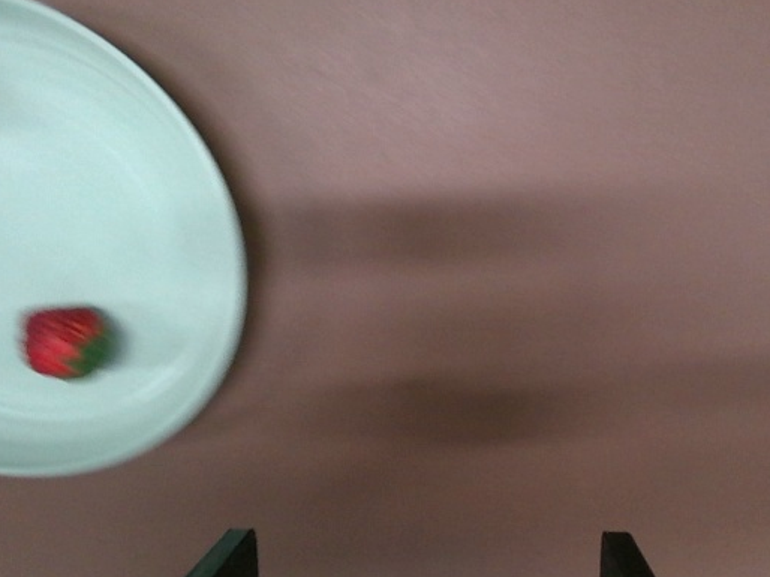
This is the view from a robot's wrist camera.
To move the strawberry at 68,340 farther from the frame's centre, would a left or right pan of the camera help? right
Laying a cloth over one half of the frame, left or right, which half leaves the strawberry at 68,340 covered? left
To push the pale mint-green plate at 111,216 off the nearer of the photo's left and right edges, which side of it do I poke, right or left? right
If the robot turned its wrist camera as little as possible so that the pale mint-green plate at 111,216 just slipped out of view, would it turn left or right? right
